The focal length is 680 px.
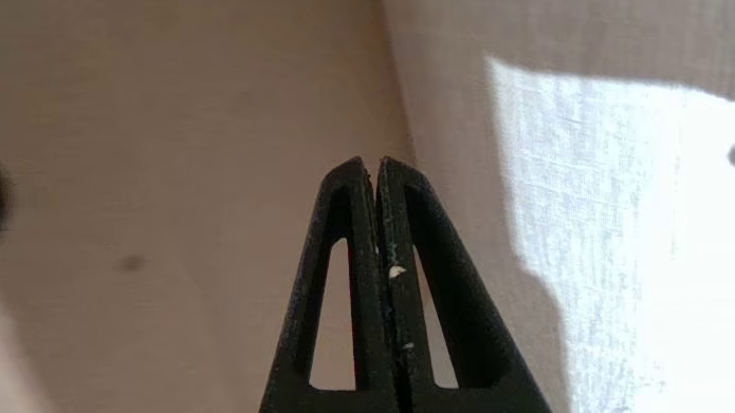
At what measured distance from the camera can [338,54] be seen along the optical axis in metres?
0.214

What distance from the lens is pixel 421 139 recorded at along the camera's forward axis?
25.5 centimetres

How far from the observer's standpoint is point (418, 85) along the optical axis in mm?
238

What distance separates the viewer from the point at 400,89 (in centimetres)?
24.5

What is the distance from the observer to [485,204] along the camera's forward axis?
0.257m

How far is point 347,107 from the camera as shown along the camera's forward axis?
0.222 m
